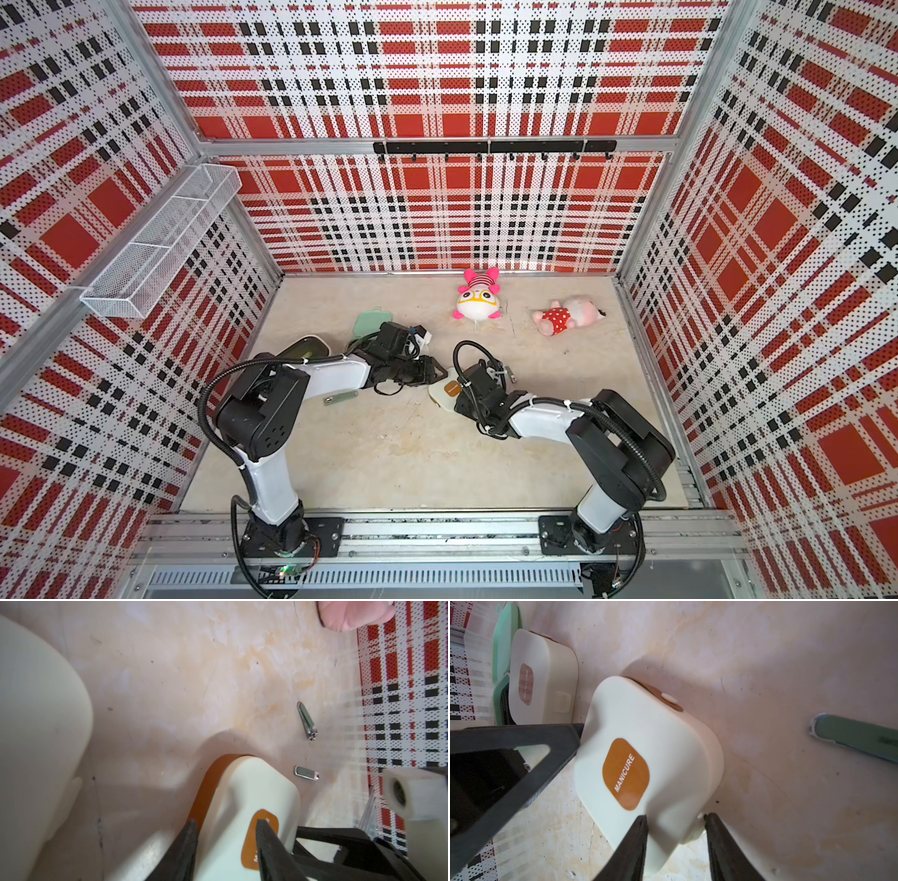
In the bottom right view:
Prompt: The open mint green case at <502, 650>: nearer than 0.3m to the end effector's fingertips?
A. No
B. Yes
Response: A

